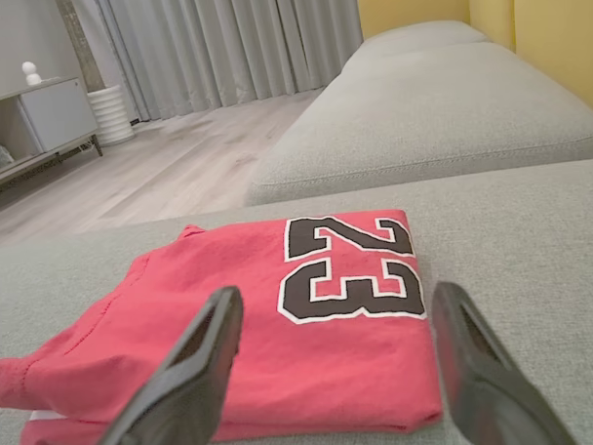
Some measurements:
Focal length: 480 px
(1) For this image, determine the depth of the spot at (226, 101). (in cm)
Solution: 401.2 centimeters.
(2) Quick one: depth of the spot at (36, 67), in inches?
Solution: 126.4 inches.
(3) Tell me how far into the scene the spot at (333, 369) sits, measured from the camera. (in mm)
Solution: 216 millimeters.
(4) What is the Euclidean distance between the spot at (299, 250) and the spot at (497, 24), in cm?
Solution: 173.1 centimeters.
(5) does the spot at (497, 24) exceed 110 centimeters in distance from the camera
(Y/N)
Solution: Y.
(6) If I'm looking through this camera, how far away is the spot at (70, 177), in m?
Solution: 2.824 meters.
